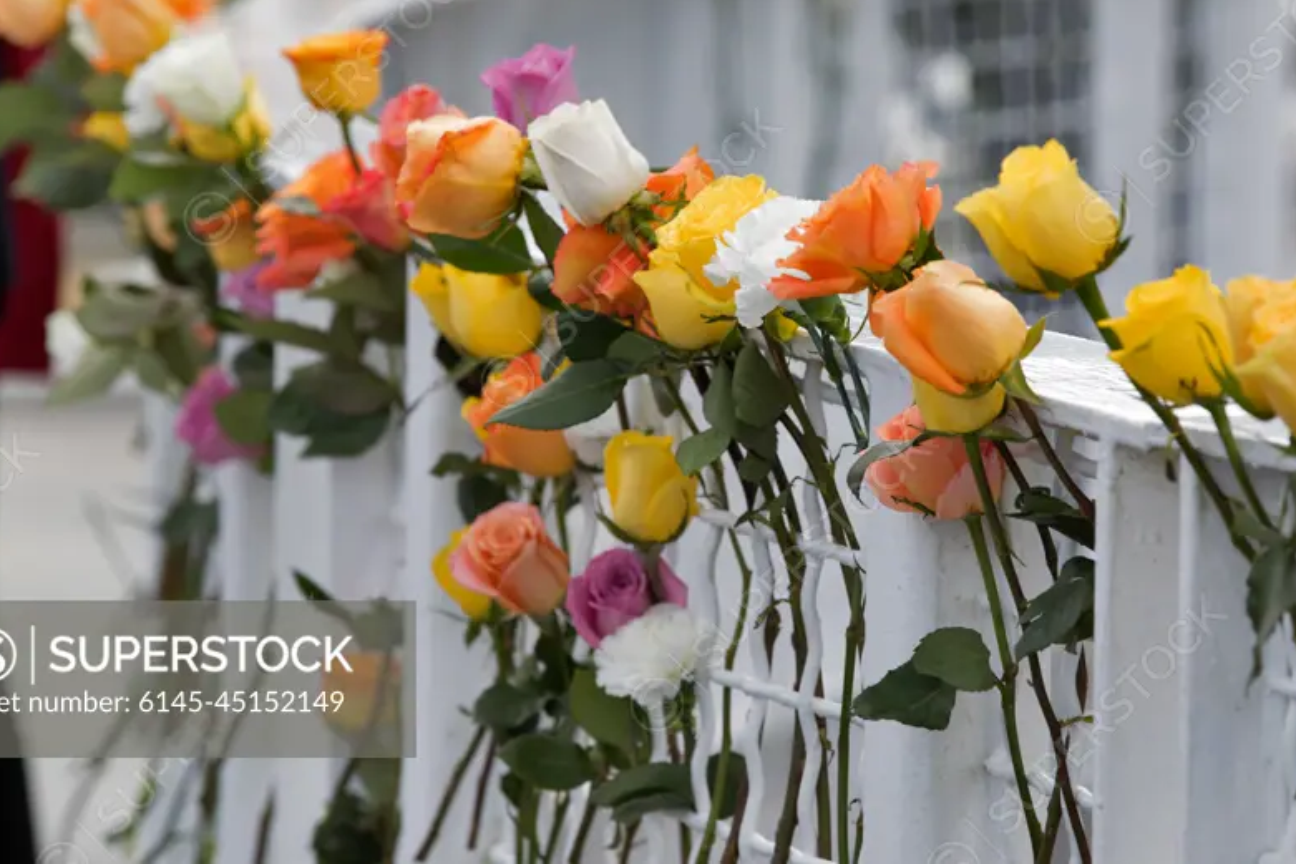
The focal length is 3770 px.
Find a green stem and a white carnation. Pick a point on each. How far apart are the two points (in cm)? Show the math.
Green stem: at (1008, 689), depth ≈ 151.3 cm
White carnation: at (759, 254), depth ≈ 147.6 cm
Difference across the image ≈ 20.0 cm
Depth difference = 151.3 - 147.6 = 3.7 cm
Distance = √(difference across the image² + depth difference²) = √(20.0² + 3.7²) = 20.3 cm
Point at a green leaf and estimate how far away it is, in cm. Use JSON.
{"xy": [568, 397], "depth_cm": 158.0}
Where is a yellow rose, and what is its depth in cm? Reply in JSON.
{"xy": [1042, 219], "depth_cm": 143.3}
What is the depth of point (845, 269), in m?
1.472
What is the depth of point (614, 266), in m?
1.576
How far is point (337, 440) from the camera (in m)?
2.027
